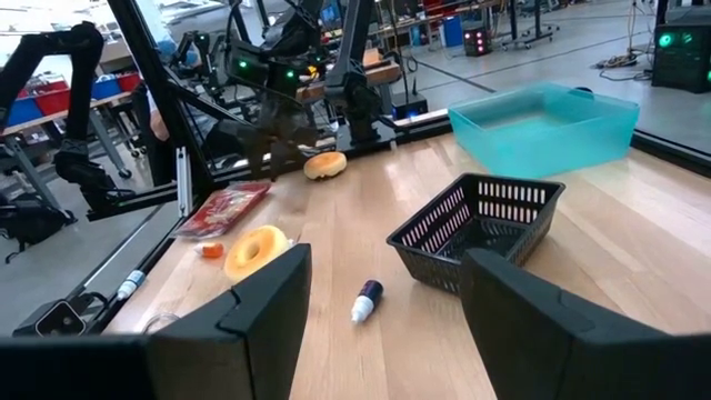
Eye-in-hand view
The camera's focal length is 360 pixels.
jaw tip to the basket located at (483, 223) distance: 33.6 cm
